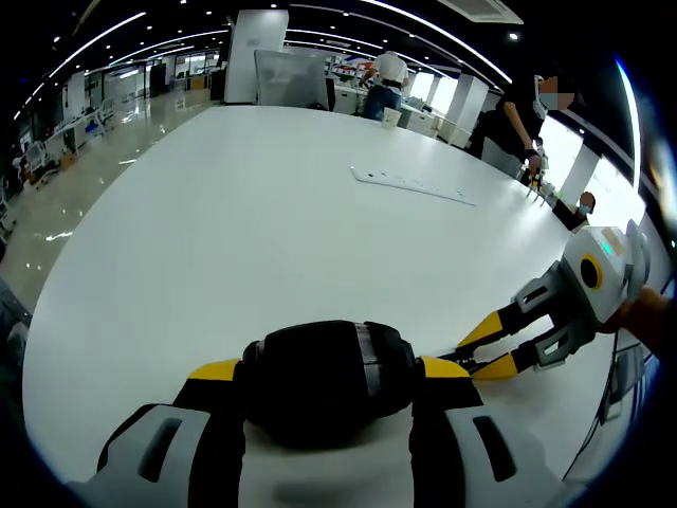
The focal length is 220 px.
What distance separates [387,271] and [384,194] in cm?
17.1

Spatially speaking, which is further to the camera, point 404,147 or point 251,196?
point 404,147

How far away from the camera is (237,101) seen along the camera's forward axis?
137.32 inches

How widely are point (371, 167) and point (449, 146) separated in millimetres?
786

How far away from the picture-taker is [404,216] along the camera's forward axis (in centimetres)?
31.7

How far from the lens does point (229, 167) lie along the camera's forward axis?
0.331 m

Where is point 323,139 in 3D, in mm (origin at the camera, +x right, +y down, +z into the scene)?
(-25, -291, 500)

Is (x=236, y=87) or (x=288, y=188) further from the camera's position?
(x=236, y=87)

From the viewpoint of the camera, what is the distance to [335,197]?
314mm

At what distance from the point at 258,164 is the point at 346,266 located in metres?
0.255

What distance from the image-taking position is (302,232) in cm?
25.0

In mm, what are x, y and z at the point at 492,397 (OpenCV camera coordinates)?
(157, 140, 143)

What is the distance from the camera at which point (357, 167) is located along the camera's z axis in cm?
40.4

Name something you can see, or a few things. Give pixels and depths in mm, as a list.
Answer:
- black tape measure case (326,377): 72 mm
- strip (413,185): 406 mm

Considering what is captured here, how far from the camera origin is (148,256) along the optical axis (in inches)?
7.20

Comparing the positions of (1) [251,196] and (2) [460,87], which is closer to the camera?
(1) [251,196]

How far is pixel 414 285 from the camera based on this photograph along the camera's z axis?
8.92 inches

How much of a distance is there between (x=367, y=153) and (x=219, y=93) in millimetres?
5046
